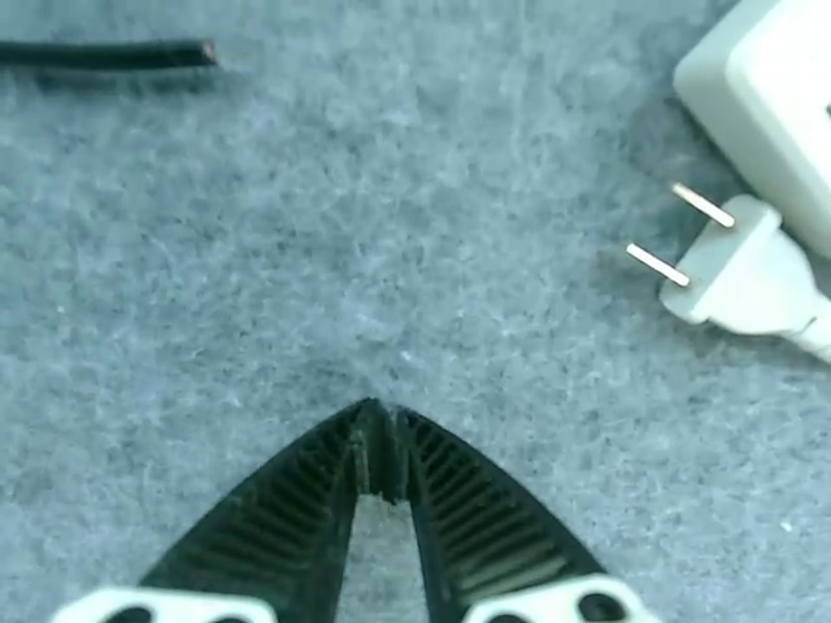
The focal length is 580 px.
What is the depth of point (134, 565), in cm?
13.0
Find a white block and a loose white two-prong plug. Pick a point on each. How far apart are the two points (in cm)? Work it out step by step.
White block: pixel (766, 90), depth ≈ 8.6 cm
Loose white two-prong plug: pixel (735, 266), depth ≈ 10.2 cm
Offset in the image plane ≈ 2.5 cm
Depth offset = 10.2 - 8.6 = 1.6 cm
Straight-line distance = √(offset in the image plane² + depth offset²) = √(2.5² + 1.6²) = 3.0 cm
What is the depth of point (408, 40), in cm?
10.3
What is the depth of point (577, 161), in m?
0.109
